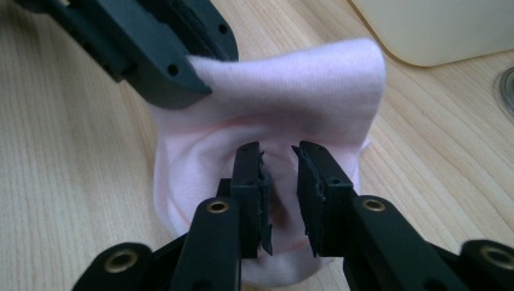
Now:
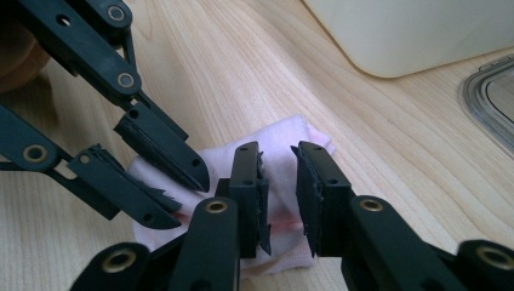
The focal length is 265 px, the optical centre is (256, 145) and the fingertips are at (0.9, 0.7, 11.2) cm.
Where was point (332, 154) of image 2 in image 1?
[363, 146]
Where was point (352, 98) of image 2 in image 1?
[384, 86]
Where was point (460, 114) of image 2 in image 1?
[495, 110]
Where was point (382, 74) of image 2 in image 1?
[415, 62]
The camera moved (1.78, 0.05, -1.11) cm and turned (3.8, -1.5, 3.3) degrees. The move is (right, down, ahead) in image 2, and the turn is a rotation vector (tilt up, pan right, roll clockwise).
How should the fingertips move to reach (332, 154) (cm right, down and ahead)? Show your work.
Match in image 1: (363, 146)
Lens distortion: small
Corrected for the turn = (363, 146) rotated by (-3.8, 1.5, -3.3) degrees = (372, 157)
Disparity in x = 372 - 332 = 40 px
Pixels from centre = 372 - 256 = 116 px
Depth = (focal length · move right - pixels from centre · move ahead) / disparity = (265 · 1.78 - 116 · (-1.11)) / 40 = (471.7 - (-128.76)) / 40 = 600.46 / 40 = 15.0 cm
Right of the camera = (x - centre x) · depth / focal length = (332 - 256) · 15.0 / 265 = 4.3 cm
Down from the camera = (y - centre y) · depth / focal length = (154 - 145) · 15.0 / 265 = 0.5 cm
From the fingertips = (right, down, depth) - fingertips = (4.3, 0.5, 15.0) - (0.9, 0.7, 11.2) = (3.4, -0.2, 3.8) cm
Is that point where the fingertips would close? no
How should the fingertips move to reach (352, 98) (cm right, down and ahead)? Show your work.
Match in image 1: (384, 86)
Lens distortion: small
Corrected for the turn = (384, 86) rotated by (-3.8, 1.5, -3.3) degrees = (388, 96)
Disparity in x = 388 - 352 = 36 px
Pixels from centre = 388 - 256 = 132 px
Depth = (focal length · move right - pixels from centre · move ahead) / disparity = (265 · 1.78 - 132 · (-1.11)) / 36 = (471.7 - (-146.52)) / 36 = 618.22 / 36 = 17.2 cm
Right of the camera = (x - centre x) · depth / focal length = (352 - 256) · 17.2 / 265 = 6.2 cm
Down from the camera = (y - centre y) · depth / focal length = (98 - 145) · 17.2 / 265 = -3.1 cm
From the fingertips = (right, down, depth) - fingertips = (6.2, -3.1, 17.2) - (0.9, 0.7, 11.2) = (5.3, -3.8, 6.0) cm
Is that point where the fingertips would close? no
